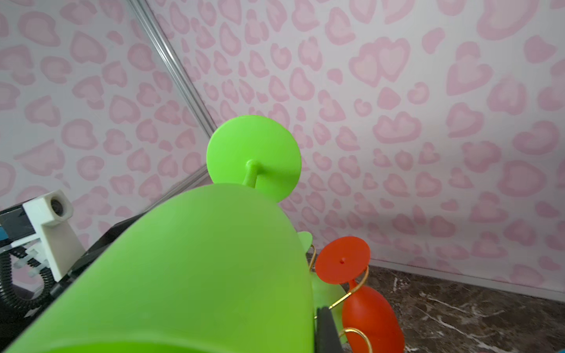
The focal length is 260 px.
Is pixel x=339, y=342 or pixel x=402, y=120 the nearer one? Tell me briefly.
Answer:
That's pixel x=339, y=342.
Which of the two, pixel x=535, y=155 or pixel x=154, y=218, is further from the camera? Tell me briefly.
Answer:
Pixel x=535, y=155 is the farther one.
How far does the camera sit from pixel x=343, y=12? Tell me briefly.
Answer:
Pixel x=343, y=12 sits about 47.3 centimetres away.
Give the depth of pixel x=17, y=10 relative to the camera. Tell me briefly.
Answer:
I'd say 64.6 centimetres.
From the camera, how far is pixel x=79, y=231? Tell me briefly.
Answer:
Depth: 70.3 centimetres.
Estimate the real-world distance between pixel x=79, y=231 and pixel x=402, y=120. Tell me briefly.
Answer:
roughly 79.2 centimetres
